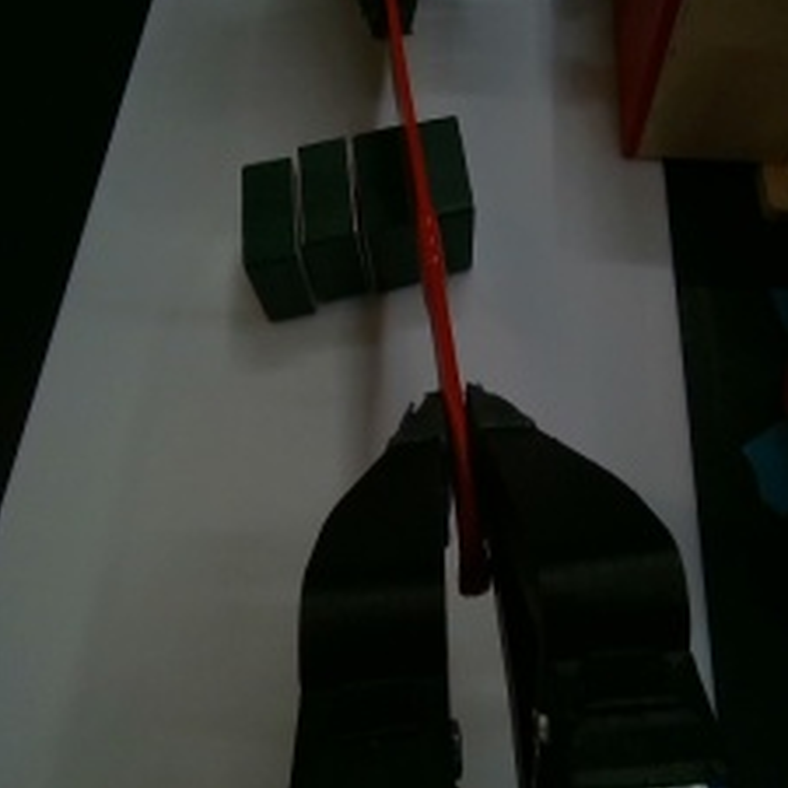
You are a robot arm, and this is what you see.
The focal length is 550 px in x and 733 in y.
Distance of the block at pixel (271, 232) from the lens in cm? Format: JSON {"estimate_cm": 21.3}
Planning a pinch grasp: is the block at pixel (271, 232) narrower than the 1 centimeter finger gap? Format: JSON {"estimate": false}
